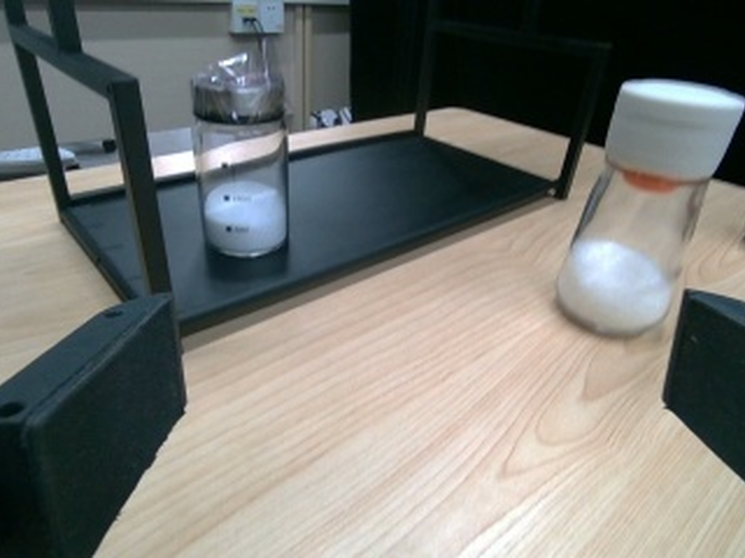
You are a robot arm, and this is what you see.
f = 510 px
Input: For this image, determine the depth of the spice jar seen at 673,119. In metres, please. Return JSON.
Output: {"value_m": 0.272}
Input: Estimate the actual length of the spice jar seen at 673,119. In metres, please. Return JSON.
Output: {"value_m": 0.167}
